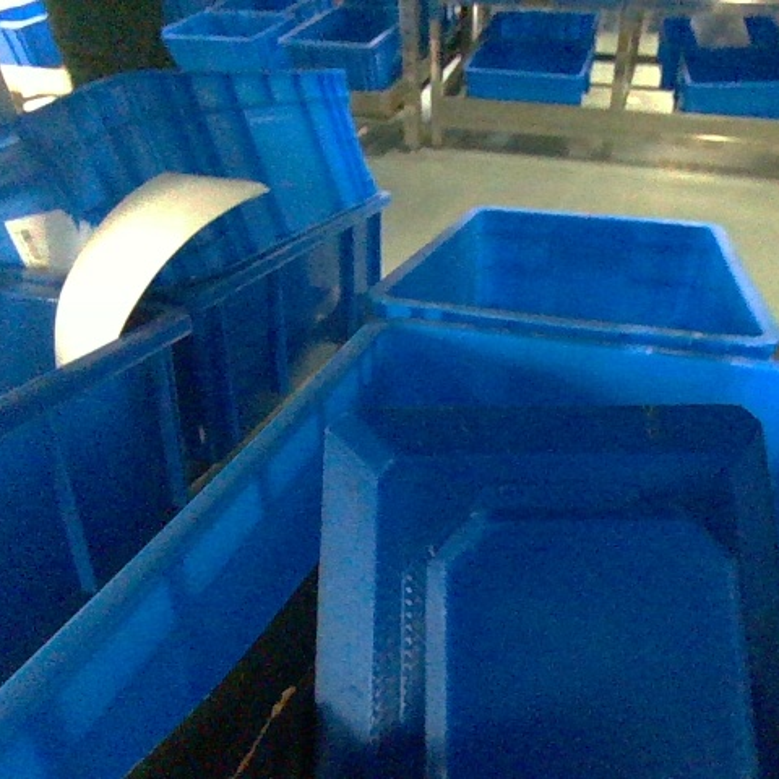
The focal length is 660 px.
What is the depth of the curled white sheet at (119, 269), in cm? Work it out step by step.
Physical span ≈ 16.5 cm
Edge pixels: (54, 334), (213, 177)
Span in pixels = √((213 − 54)² + (334 − 177)²) = 223 px
Distance = focal length × physical span ÷ span in pixels = 660 × 16.5 ÷ 223 = 48.8 cm
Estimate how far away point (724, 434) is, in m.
0.065
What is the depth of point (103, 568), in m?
0.438
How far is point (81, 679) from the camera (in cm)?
20.8
